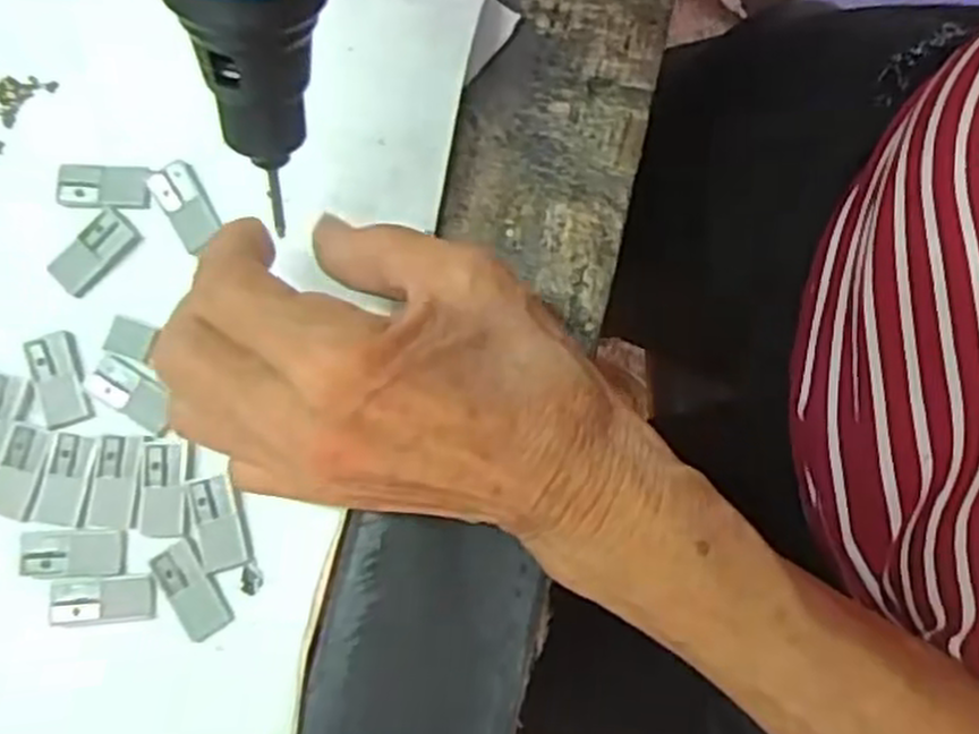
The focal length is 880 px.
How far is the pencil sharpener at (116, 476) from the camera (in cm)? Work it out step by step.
Endpoints: (123, 436), (107, 528)
Actual span ≈ 2.7 cm
Span in the image = √((123 - 107)² + (528 - 436)²) = 93 px
Distance from the camera = focal length × actual span / span in the image = 880 × 2.7 / 93 = 25.5 cm
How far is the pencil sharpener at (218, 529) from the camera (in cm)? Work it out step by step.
Endpoints: (203, 478), (229, 570)
Actual span ≈ 2.8 cm
Span in the image = √((229 - 203)² + (570 - 478)²) = 96 px
Distance from the camera = focal length × actual span / span in the image = 880 × 2.8 / 96 = 25.7 cm
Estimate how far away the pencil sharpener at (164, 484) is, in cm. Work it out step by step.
Endpoints: (166, 443), (161, 538)
Actual span ≈ 2.8 cm
Span in the image = √((166 - 161)² + (538 - 443)²) = 95 px
Distance from the camera = focal length × actual span / span in the image = 880 × 2.8 / 95 = 25.9 cm
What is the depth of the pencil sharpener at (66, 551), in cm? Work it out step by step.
Endpoints: (20, 553), (124, 553)
Actual span ≈ 3.0 cm
Span in the image = 124 - 20 = 104 px
Distance from the camera = focal length × actual span / span in the image = 880 × 3.0 / 104 = 25.4 cm
